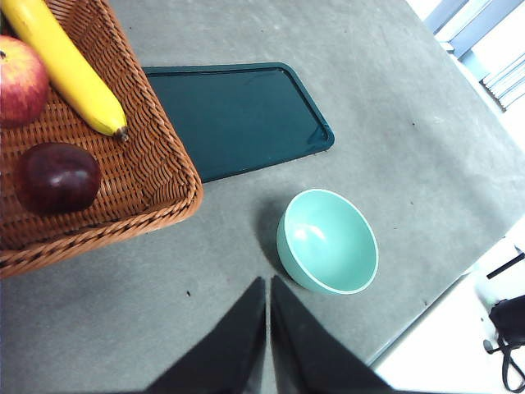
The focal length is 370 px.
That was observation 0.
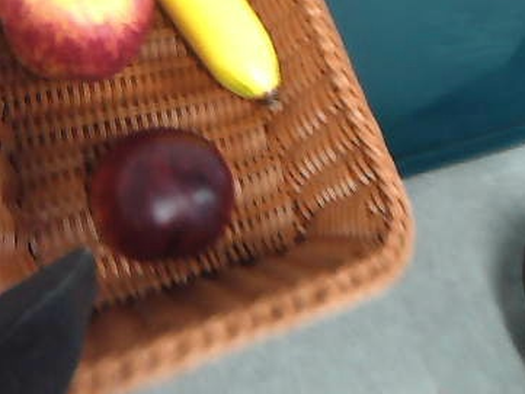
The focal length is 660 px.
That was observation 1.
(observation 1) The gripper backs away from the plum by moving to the right.
